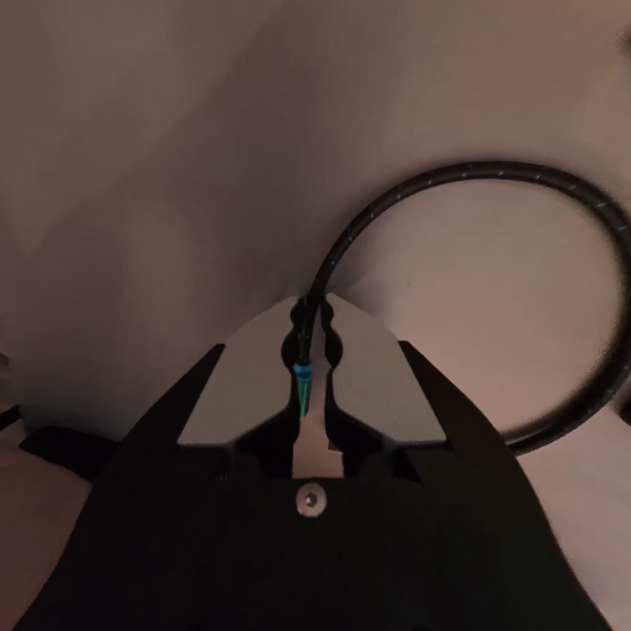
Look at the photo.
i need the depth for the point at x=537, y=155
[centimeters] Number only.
11.1
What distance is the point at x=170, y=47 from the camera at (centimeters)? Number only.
11.7
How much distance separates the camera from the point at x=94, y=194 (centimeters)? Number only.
14.5
